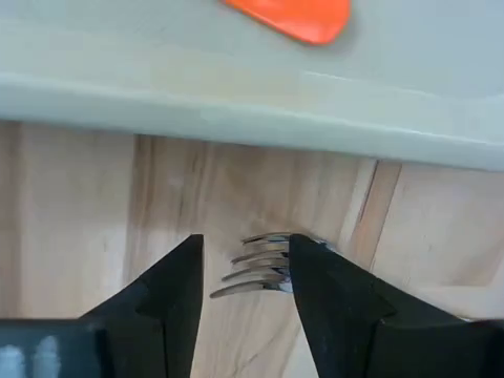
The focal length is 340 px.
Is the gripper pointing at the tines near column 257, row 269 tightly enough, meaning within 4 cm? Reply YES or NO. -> YES
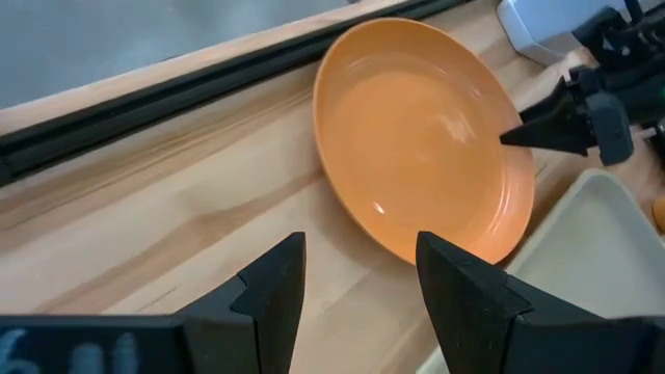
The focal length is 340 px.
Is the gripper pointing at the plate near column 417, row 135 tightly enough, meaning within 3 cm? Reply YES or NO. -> NO
